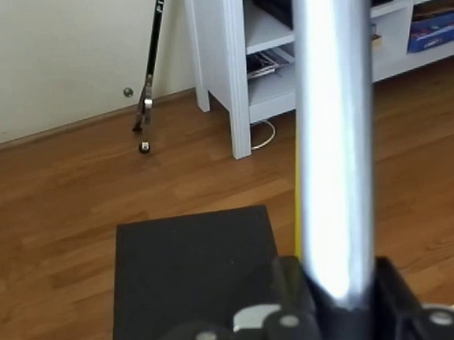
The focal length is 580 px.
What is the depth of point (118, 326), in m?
1.312
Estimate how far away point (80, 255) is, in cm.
149.1
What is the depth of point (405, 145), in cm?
171.0
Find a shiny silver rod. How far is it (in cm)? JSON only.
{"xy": [323, 126], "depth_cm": 14.7}
